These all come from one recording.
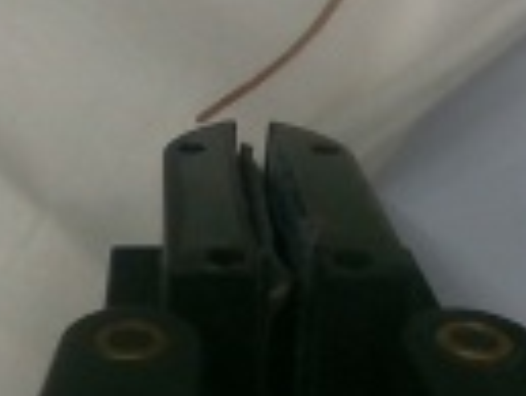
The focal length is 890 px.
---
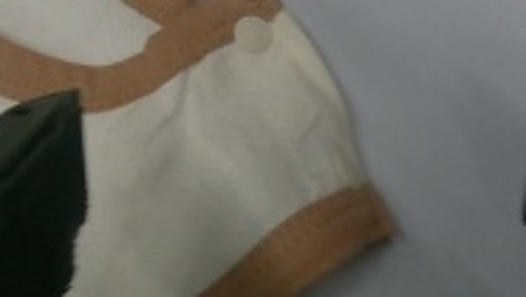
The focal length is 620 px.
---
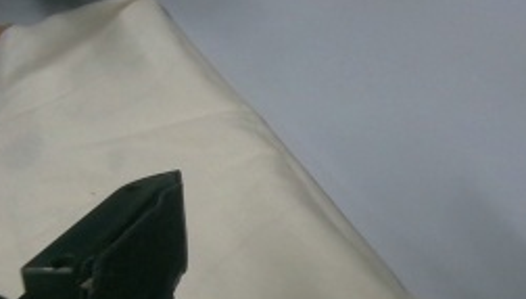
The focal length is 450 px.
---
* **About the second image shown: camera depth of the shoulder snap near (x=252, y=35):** 14.3cm
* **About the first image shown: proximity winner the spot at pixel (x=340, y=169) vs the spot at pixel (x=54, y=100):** The spot at pixel (x=340, y=169)
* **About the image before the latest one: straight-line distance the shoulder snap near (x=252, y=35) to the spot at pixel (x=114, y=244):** 5.6cm
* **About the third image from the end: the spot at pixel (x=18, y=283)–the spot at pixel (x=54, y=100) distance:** 2.7cm
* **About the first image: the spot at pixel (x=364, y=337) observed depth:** 7.6cm
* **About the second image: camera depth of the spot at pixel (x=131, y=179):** 13.4cm
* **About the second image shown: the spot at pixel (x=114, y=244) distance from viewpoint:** 12.8cm
